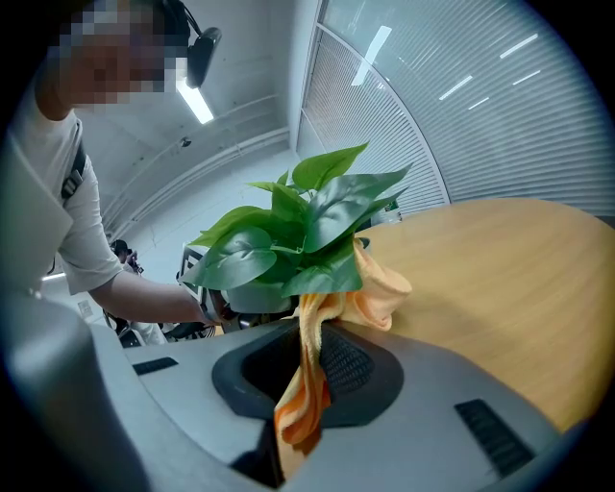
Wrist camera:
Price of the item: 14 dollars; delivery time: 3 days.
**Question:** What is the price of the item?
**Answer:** 14 dollars

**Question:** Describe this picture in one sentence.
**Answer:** A wide-angle view from a gripper shows a leafy green potted plant and an orange cloth beside a round wooden table, with a person in a white shirt on the left and a glass partition with blinds behind.

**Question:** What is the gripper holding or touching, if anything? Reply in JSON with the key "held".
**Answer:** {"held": "orange cloth"}

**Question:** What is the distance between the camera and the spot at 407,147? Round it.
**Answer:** 0.7 m

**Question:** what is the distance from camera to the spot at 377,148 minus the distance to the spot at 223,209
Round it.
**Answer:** -1.7 m

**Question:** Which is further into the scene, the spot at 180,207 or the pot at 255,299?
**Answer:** the spot at 180,207

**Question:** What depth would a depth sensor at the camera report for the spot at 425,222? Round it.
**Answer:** 0.4 m

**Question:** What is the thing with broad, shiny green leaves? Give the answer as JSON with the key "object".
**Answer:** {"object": "potted plant"}

